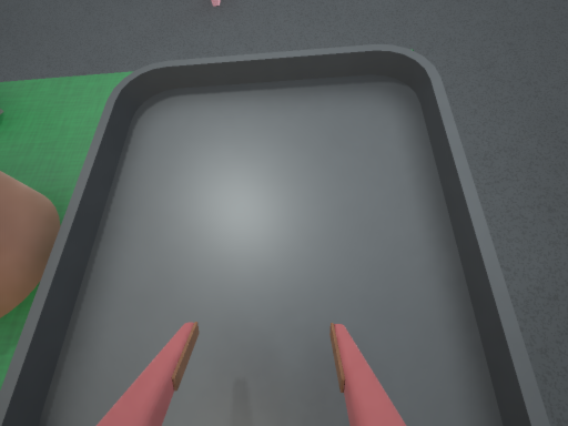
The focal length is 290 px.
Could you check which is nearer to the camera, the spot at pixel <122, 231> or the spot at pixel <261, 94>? The spot at pixel <122, 231>
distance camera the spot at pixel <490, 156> Approx. 1215 mm
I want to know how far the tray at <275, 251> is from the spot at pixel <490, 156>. Approx. 1375 mm
